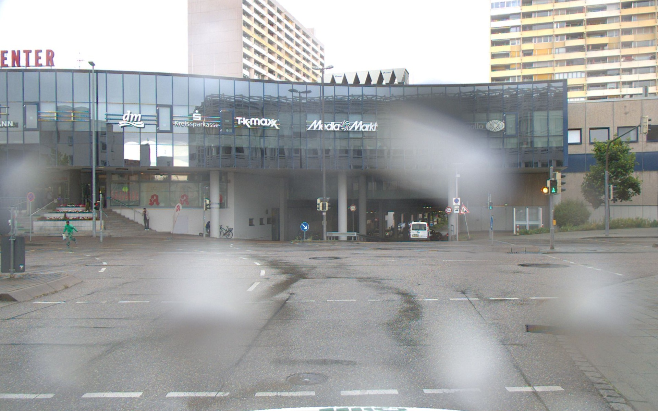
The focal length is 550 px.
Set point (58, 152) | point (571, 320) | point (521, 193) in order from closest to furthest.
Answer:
point (571, 320)
point (58, 152)
point (521, 193)

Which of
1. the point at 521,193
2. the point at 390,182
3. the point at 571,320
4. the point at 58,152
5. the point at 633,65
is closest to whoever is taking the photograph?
the point at 633,65

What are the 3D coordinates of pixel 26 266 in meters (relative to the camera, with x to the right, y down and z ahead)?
(-6.82, 1.35, 12.25)

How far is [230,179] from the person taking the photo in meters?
49.5

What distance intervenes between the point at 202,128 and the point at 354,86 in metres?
13.2

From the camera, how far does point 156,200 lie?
47.6 m

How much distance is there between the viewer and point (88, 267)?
1703 cm

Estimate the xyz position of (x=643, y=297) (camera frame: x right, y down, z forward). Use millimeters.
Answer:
(5182, 1524, 9284)

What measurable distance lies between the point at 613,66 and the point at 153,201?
148 feet

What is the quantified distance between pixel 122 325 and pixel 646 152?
177ft

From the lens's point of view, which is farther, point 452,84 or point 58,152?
point 452,84

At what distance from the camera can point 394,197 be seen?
57.5 meters

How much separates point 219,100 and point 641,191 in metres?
38.7

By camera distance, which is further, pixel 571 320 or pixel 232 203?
pixel 232 203

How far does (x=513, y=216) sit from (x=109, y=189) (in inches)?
1472

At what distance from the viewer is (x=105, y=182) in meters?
49.3

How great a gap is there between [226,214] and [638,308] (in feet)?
143

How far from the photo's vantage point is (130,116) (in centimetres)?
4205

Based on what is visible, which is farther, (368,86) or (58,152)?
(368,86)

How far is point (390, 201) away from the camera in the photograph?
67.6 metres

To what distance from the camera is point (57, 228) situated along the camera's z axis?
41.5 m

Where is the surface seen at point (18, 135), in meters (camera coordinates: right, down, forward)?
(-21.42, -4.30, 37.51)

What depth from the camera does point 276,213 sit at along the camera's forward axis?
59.1 m
